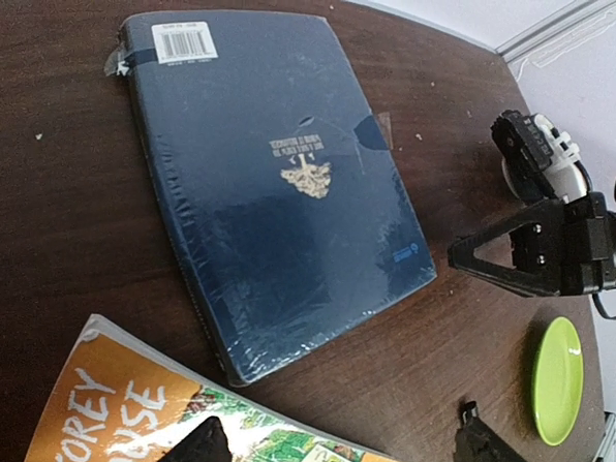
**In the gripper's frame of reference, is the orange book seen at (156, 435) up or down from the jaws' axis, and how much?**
down: 2.8 centimeters

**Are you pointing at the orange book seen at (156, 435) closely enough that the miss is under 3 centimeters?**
no

